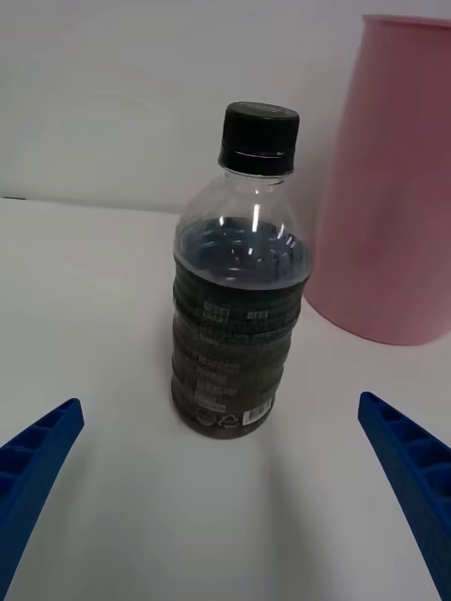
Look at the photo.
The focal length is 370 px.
Q1. Distance of the bottle from the lens, in cm? Answer in a sentence.
A1. The z-distance from the camera to the bottle is 15.7 cm.

Q2. the bottle, width
In cm, please. Answer in a sentence.
A2. Side to side, the width of the bottle is about 6.4 cm.

